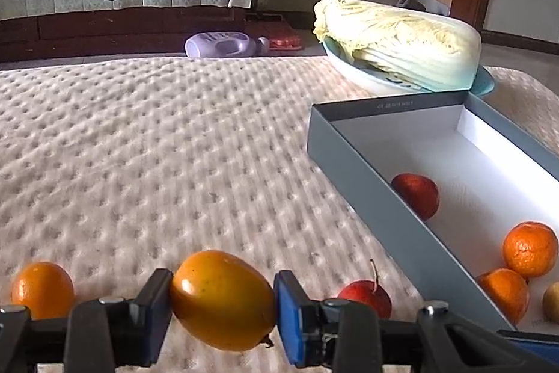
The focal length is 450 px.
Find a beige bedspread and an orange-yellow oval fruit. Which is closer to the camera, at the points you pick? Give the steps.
Beige bedspread: at (75, 171), depth: about 32.0 cm
Orange-yellow oval fruit: at (222, 301), depth: about 13.0 cm
Comparison: 13.0 < 32.0
Closer to the camera: orange-yellow oval fruit
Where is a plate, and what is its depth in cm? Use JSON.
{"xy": [357, 73], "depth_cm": 42.0}
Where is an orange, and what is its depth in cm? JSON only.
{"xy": [43, 289], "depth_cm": 20.0}
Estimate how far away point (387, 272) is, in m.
0.252
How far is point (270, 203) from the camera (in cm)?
30.0
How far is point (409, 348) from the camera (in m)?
0.090
